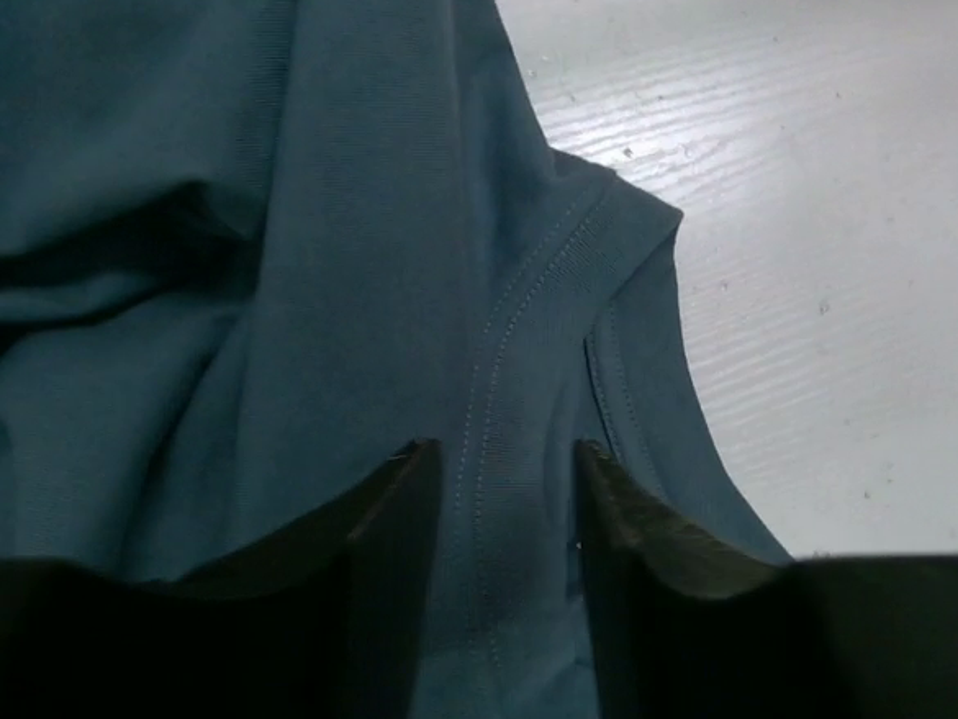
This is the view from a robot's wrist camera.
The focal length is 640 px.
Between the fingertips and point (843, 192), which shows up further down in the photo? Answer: The fingertips.
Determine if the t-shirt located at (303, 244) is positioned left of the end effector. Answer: Yep.
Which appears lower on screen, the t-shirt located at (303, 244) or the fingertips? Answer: The fingertips.
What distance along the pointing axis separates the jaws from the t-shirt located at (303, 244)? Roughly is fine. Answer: ~1in.
